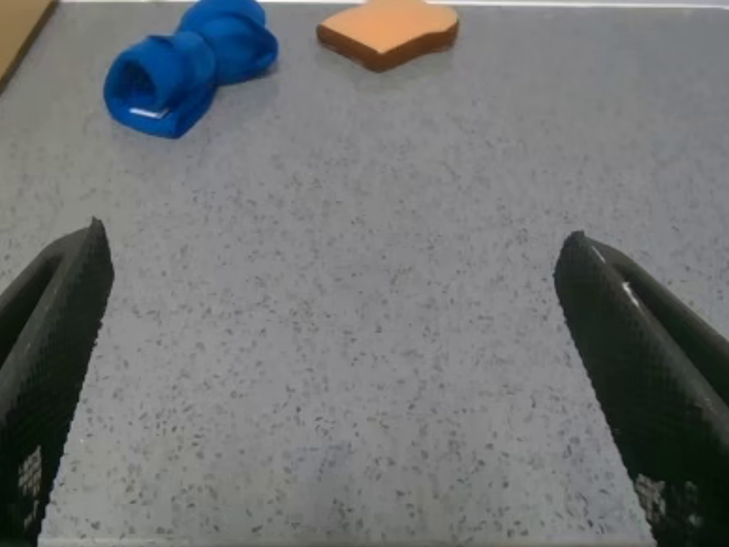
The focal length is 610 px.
Between the spot at [339, 83] and the spot at [722, 249], the lens is nearest to the spot at [722, 249].
Between the spot at [147, 213] and the spot at [230, 423], the lens is nearest to the spot at [230, 423].
Between the spot at [49, 215] and the spot at [62, 61], the lens is nearest to the spot at [49, 215].
The distance between the lens and the spot at [480, 93] is 523 millimeters.
The spot at [62, 61] and the spot at [230, 423] sit about 402 millimeters from each other.
distance from the spot at [147, 213] to the spot at [722, 249] is roughly 361 millimeters
